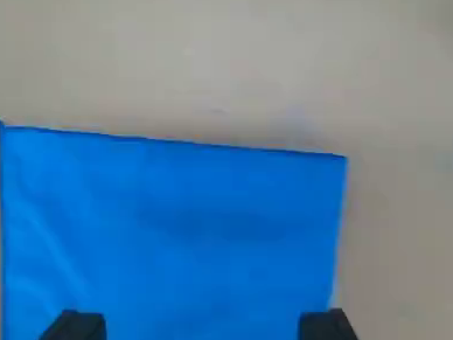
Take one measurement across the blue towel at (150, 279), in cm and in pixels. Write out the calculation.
True size ≈ 37.8 cm
Opposite edges: (3, 266), (330, 297)
Size in pixels = √((330 − 3)² + (297 − 266)²) = 328 px
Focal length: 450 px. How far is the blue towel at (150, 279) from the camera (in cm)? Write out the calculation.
Distance = focal length × true size / size in pixels = 450 × 37.8 / 328 = 51.9 cm
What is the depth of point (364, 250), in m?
0.528
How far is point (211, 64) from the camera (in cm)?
48.2
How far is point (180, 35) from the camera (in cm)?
47.6
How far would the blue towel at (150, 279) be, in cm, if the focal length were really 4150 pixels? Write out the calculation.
Distance = focal length × true size / size in pixels = 4150 × 37.8 / 328 = 478.3 cm
